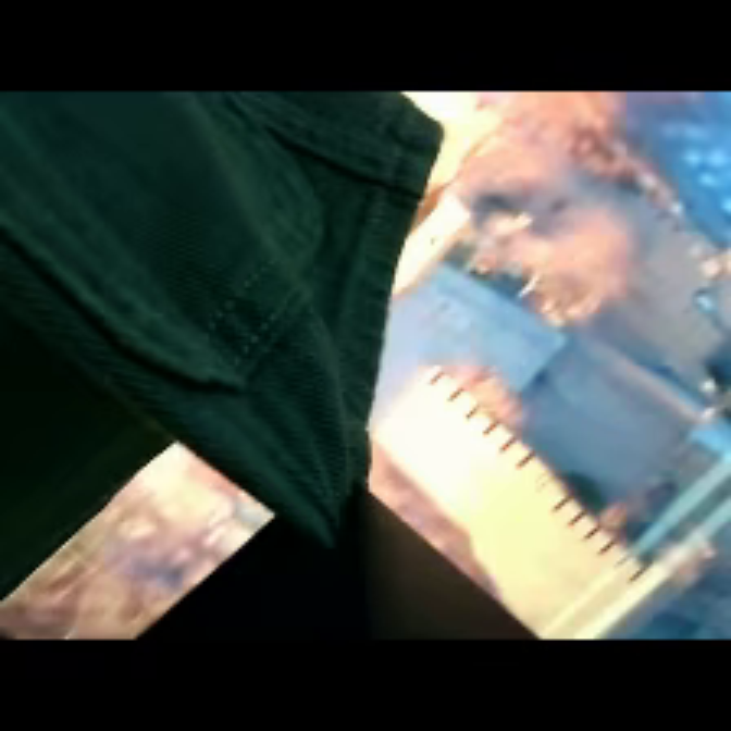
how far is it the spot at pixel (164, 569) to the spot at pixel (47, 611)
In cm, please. roughly 6.0 cm
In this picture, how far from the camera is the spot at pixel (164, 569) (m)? roughly 0.354 m
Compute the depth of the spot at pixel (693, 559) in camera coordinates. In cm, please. roughly 37.8 cm
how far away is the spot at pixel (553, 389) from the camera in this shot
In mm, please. roughly 338 mm
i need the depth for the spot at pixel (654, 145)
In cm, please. roughly 30.5 cm
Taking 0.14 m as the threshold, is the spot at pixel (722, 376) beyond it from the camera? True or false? true
